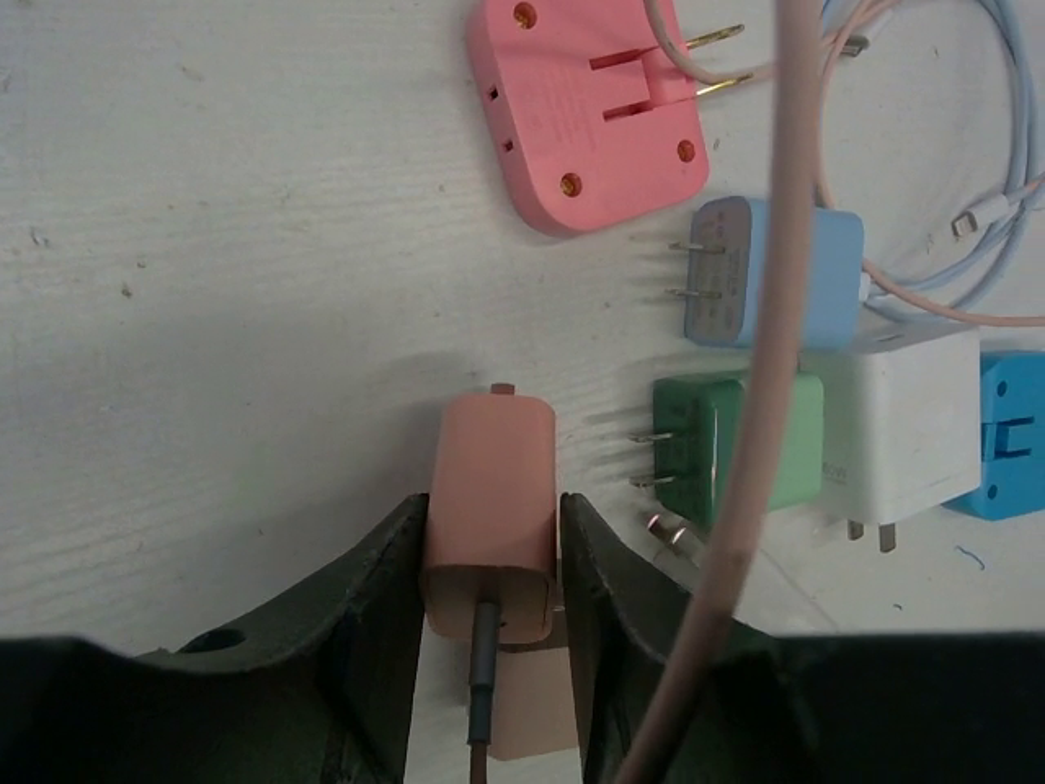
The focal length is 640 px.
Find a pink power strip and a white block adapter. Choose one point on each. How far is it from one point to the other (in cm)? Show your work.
Pink power strip: pixel (593, 121), depth ≈ 15.8 cm
White block adapter: pixel (902, 392), depth ≈ 19.2 cm
Offset in the image plane ≈ 11.8 cm
Depth offset = 19.2 - 15.8 = 3.4 cm
Distance = √(offset in the image plane² + depth offset²) = √(11.8² + 3.4²) = 12.3 cm
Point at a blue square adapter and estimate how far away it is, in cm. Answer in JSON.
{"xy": [730, 227], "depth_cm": 17.4}
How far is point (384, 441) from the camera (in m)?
0.163
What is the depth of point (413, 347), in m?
0.163
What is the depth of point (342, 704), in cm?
7.2
